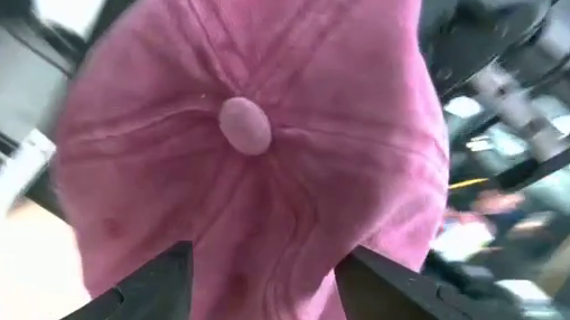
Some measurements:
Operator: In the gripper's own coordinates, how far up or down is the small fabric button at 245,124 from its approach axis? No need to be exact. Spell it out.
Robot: Up four centimetres
